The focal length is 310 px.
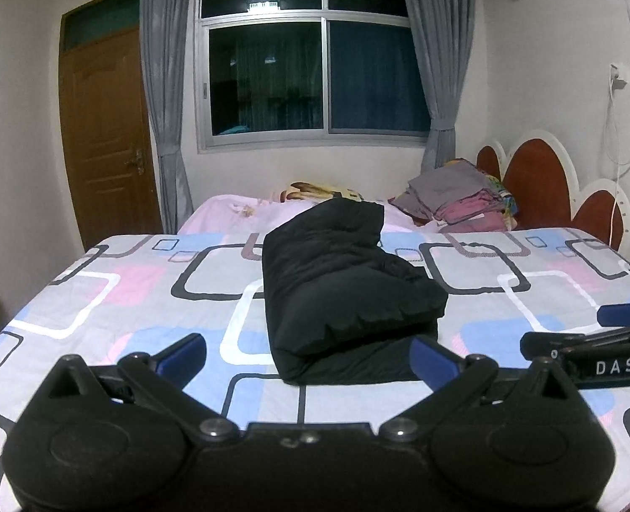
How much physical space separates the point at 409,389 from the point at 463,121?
215.5cm

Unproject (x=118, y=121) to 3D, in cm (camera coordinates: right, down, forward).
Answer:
(-136.1, -94.2, 171.1)

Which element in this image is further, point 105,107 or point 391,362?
point 105,107

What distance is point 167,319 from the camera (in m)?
0.52

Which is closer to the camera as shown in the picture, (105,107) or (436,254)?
(436,254)

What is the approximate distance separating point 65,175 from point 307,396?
2.55 metres

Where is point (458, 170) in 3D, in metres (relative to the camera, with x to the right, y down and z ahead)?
(0.909, -0.549, 1.789)

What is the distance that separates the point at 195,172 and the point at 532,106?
7.351 ft

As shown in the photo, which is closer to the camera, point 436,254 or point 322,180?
point 436,254

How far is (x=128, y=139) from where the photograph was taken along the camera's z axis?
1779mm

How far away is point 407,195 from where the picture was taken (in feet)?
6.46

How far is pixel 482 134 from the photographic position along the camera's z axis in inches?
77.22

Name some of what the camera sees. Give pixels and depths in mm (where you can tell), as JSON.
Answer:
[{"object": "bed", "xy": [527, 297], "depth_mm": 578}, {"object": "window", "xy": [313, 75]}, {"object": "black garment", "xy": [343, 287], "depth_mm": 395}, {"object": "door", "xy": [102, 137], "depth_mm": 1742}, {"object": "red headboard", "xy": [531, 188], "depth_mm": 1429}, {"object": "pink blanket", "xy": [242, 212], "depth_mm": 1285}]

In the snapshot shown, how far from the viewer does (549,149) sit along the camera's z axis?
4.065ft

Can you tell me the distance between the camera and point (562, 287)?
599 millimetres

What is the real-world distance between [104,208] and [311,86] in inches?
68.70

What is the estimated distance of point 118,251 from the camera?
0.74m

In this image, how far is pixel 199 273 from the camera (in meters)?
0.66
